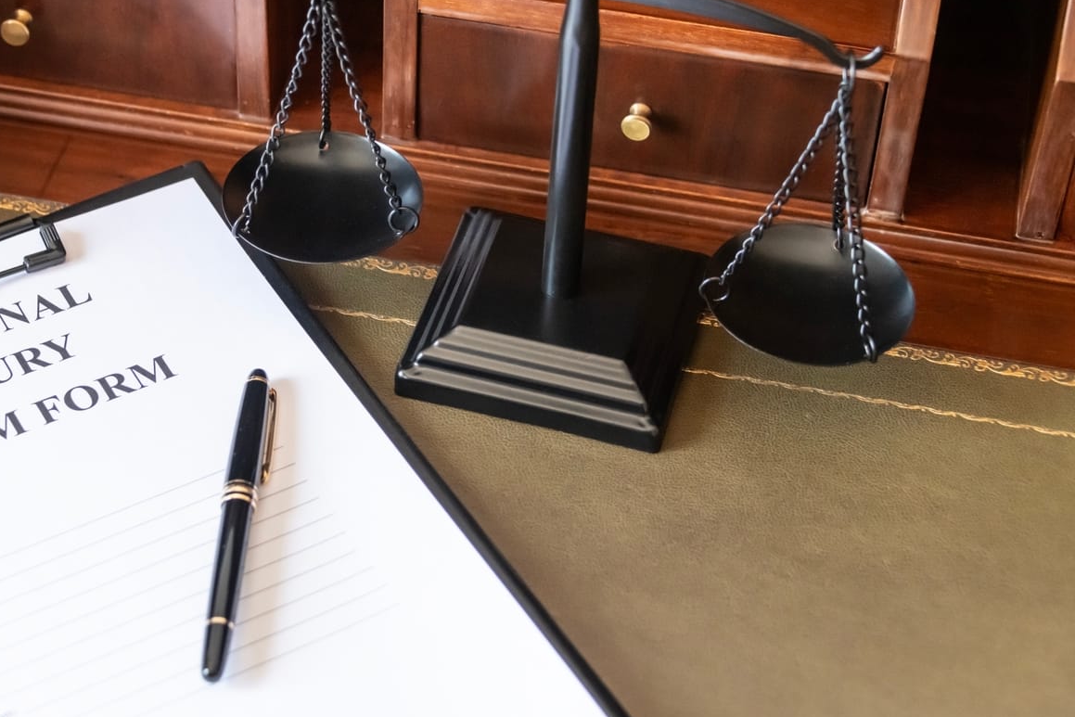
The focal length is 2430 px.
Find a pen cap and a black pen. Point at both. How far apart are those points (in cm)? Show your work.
Pen cap: at (251, 429), depth ≈ 86.6 cm
Black pen: at (238, 516), depth ≈ 83.8 cm
Difference in the image plane ≈ 2.8 cm
Depth difference = 86.6 - 83.8 = 2.8 cm
Straight-line distance = sqrt(difference in the image plane^2 + depth difference^2) = sqrt(2.8^2 + 2.8^2) = 4.0 cm
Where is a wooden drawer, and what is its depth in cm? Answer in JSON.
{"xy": [674, 91], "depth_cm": 96.4}
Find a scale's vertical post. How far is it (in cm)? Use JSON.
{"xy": [574, 100], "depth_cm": 84.1}
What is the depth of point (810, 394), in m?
0.908
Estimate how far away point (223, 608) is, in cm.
81.4
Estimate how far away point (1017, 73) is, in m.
1.034
